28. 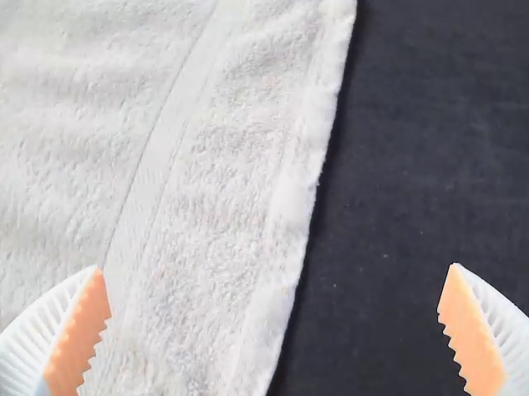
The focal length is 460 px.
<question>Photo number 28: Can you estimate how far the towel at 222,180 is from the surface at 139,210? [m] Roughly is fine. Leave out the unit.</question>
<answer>0.04</answer>
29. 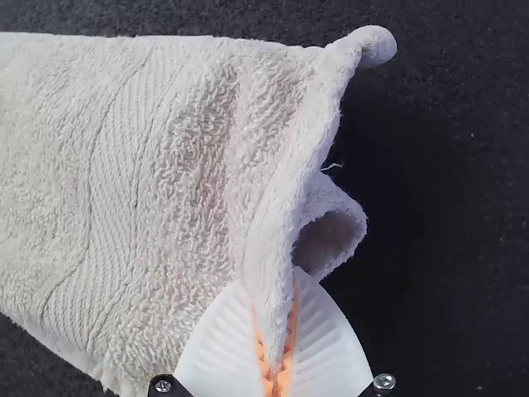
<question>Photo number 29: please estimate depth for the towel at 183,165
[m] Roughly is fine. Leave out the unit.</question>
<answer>0.12</answer>
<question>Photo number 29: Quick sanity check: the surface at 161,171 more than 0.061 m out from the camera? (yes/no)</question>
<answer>Yes.</answer>
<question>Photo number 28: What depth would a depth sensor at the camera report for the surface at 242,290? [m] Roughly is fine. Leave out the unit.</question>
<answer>0.19</answer>
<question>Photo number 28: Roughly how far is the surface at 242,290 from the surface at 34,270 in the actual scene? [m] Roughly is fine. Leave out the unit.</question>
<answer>0.10</answer>
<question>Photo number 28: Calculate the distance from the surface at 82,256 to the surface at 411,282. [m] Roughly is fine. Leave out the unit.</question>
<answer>0.15</answer>
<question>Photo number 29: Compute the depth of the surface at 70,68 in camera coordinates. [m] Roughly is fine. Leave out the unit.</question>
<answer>0.14</answer>
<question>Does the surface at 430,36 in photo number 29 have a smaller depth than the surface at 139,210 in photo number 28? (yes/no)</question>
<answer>Yes.</answer>
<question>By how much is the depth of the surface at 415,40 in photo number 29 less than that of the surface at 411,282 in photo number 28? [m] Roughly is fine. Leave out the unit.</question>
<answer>0.07</answer>
